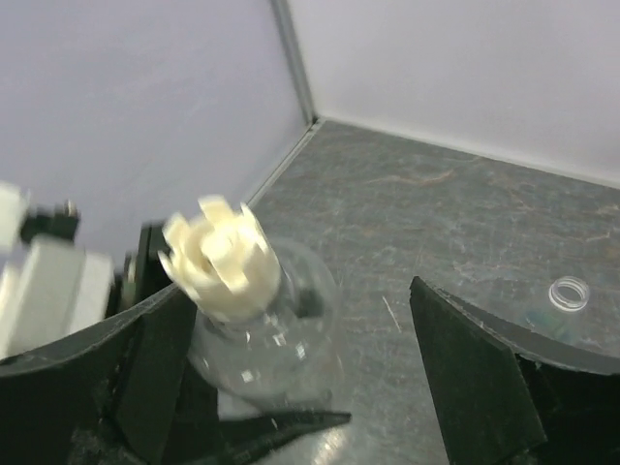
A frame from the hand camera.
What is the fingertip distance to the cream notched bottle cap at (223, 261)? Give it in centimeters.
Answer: Around 4.6cm
